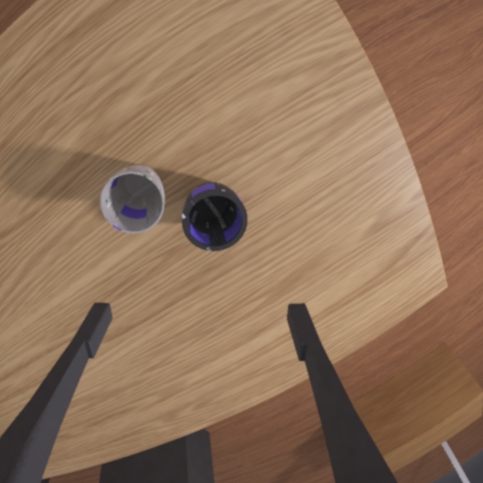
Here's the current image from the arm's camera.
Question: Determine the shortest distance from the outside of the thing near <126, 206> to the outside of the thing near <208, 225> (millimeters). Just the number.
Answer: 18

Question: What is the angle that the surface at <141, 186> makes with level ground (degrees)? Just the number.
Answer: 0

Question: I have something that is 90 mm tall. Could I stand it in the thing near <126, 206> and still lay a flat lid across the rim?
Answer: No.

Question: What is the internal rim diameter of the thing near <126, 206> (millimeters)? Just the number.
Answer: 51

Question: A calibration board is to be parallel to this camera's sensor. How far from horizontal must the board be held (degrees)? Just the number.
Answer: 28

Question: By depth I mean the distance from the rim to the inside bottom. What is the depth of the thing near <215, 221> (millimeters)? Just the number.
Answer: 50

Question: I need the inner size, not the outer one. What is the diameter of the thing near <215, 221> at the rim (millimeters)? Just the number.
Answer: 49

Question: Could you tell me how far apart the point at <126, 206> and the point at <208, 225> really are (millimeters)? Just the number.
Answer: 83

